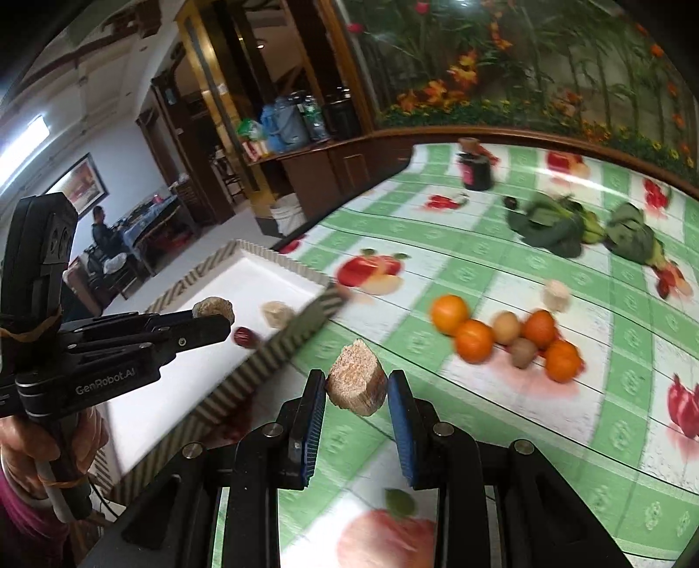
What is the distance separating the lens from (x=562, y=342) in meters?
0.155

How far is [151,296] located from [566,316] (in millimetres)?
3414

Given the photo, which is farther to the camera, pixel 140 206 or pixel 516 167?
pixel 140 206

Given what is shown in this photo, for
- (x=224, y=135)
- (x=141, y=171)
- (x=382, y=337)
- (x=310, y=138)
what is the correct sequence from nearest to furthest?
(x=382, y=337)
(x=310, y=138)
(x=224, y=135)
(x=141, y=171)

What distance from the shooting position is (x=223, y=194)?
3.281 m

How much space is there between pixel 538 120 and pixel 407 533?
134.6cm

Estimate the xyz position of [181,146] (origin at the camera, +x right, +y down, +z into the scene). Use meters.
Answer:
(-2.216, -2.144, 2.514)

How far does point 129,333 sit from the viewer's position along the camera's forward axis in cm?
15.0

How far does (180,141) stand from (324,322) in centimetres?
381.6

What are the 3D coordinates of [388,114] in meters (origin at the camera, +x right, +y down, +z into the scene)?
(0.192, -1.037, 1.139)

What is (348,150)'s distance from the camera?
1280 millimetres

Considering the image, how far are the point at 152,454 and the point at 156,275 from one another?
12.080 feet

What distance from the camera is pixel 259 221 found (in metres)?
2.347

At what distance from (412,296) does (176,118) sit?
3965 millimetres

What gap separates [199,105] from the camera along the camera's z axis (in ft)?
9.918

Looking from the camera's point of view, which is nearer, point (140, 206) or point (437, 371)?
point (437, 371)

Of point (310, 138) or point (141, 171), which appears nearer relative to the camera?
point (310, 138)

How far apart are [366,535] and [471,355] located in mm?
145

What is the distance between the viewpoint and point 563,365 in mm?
146

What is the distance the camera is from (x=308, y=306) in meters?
0.244

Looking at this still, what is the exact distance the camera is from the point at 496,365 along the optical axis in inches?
7.36

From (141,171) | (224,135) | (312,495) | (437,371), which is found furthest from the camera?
(141,171)

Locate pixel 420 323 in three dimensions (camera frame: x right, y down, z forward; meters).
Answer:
(0.062, 0.012, 0.239)
